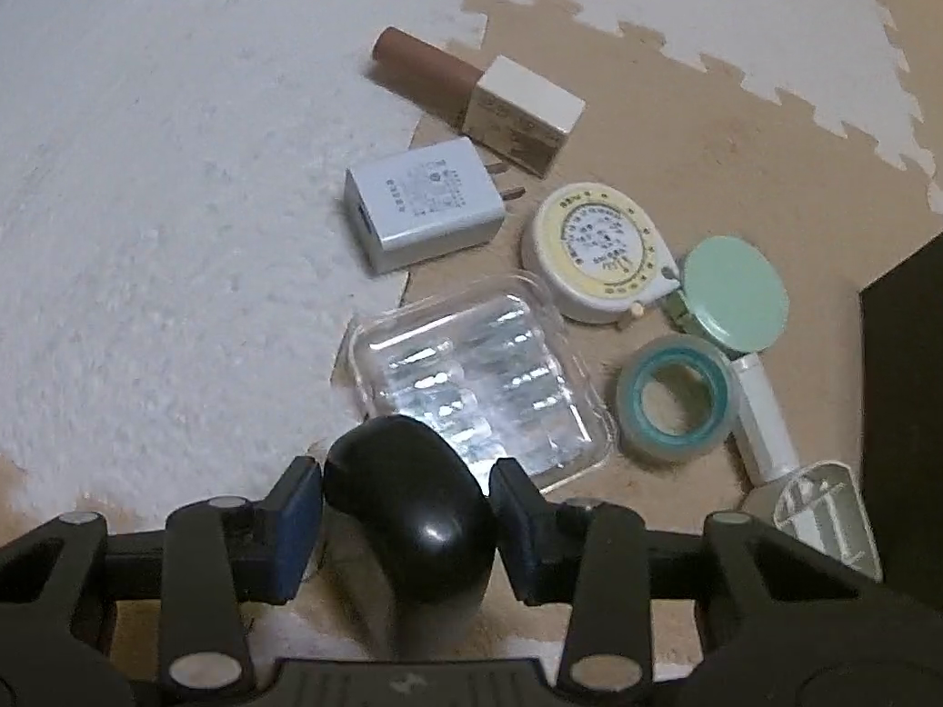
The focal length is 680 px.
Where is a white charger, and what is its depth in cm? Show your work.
Location: (426, 204)
Edges: (407, 151), (440, 256)
Apparent size = √((440 − 407)² + (256 − 151)²) = 110 px
Real size ≈ 3.8 cm
Depth = focal length × real size / apparent size = 680 × 3.8 / 110 = 23.5 cm
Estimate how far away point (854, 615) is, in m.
0.06
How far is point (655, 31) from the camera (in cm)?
30.9
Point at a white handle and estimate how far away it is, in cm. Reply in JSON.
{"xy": [764, 423], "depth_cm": 21.5}
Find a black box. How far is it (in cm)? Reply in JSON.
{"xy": [917, 326], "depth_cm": 21.7}
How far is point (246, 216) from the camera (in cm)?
23.9
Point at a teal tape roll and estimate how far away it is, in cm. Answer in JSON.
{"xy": [677, 394], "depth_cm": 23.4}
